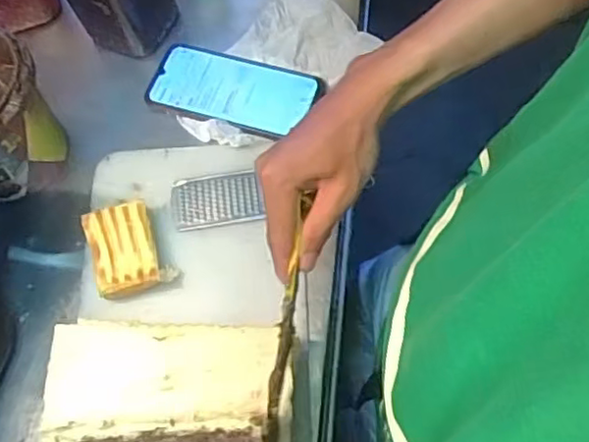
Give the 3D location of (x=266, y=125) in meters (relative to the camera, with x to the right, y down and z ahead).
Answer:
(-0.027, -0.094, 0.629)

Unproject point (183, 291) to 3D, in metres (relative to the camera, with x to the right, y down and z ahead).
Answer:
(-0.097, 0.061, 0.574)

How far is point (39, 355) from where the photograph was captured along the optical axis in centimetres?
56.4

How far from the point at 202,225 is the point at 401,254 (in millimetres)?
238

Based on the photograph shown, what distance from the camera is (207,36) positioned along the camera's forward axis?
0.687 metres

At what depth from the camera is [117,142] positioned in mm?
641

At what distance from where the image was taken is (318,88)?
646mm

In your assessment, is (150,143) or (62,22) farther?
(62,22)

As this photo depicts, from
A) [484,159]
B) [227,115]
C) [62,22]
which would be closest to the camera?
[484,159]

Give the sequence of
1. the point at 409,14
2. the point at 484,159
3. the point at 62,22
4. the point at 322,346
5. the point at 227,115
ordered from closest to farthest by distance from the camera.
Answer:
1. the point at 484,159
2. the point at 322,346
3. the point at 227,115
4. the point at 62,22
5. the point at 409,14

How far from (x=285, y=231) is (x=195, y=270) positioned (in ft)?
0.523

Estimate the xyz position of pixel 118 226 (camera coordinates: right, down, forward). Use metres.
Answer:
(-0.151, 0.004, 0.563)

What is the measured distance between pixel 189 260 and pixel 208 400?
0.137 m

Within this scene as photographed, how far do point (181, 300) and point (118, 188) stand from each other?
12.9cm

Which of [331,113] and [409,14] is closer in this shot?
[331,113]

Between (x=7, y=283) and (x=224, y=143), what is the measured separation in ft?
0.761

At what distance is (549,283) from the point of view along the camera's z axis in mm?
254

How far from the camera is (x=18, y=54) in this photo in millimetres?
547

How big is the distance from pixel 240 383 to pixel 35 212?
0.900 feet

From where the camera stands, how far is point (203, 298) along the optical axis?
22.55 inches

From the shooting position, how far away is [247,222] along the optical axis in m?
0.592

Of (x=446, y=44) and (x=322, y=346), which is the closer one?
(x=446, y=44)

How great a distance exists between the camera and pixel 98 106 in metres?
0.658
